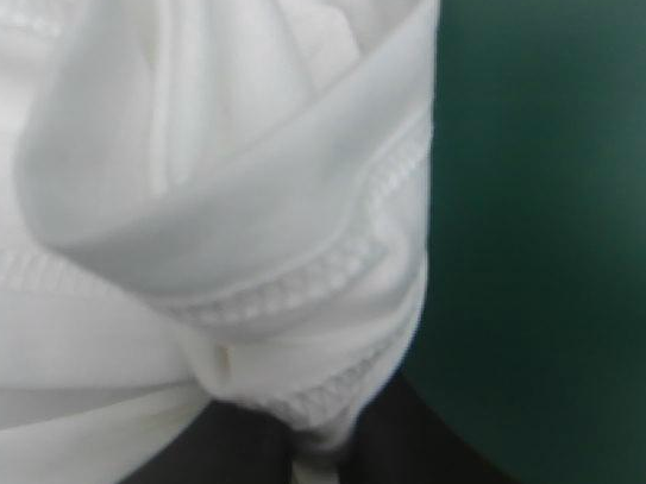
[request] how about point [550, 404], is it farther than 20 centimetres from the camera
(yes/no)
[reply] No
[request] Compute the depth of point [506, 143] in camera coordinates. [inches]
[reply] Roughly 4.2 inches
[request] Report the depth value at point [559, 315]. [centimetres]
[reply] Roughly 11.6 centimetres
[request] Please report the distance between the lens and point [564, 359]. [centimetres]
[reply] Roughly 11.8 centimetres
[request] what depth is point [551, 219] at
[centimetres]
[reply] Roughly 11.1 centimetres
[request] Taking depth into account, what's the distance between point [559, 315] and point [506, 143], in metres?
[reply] Roughly 0.035 metres
